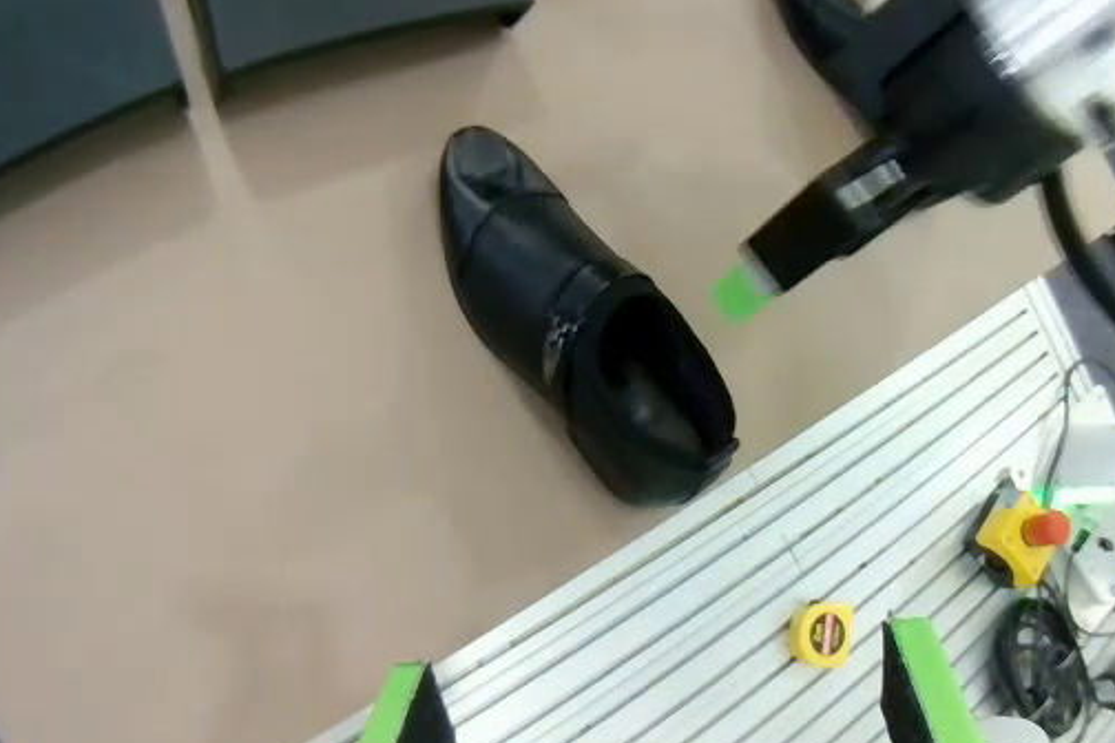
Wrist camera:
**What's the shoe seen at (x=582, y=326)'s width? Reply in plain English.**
My estimate is 9.5 cm.

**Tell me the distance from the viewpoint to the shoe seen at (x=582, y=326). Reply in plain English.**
Approximately 43.7 cm.

